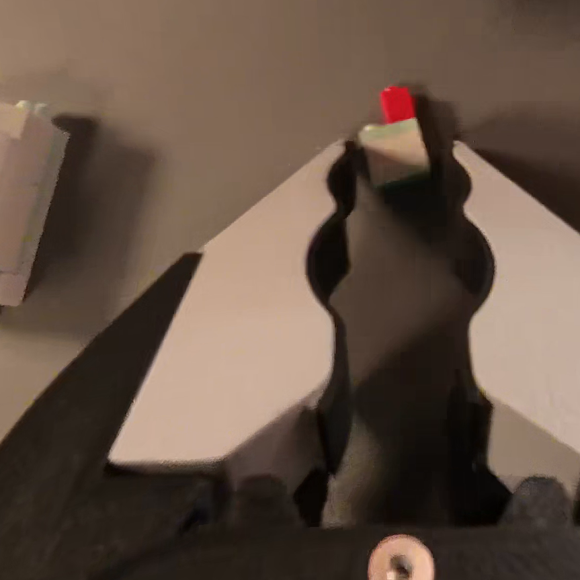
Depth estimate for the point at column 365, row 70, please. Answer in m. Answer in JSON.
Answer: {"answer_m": 0.151}
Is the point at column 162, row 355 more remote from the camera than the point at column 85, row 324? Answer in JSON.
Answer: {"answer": false}
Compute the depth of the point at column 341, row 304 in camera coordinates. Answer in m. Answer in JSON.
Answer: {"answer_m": 0.149}
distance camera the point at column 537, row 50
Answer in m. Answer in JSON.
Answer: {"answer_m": 0.141}
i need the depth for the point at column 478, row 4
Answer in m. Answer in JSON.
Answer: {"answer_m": 0.145}
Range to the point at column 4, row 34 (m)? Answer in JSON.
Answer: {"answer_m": 0.173}
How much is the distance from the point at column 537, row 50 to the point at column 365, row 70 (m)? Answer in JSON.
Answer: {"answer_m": 0.052}
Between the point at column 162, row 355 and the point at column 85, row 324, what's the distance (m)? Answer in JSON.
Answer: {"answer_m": 0.085}
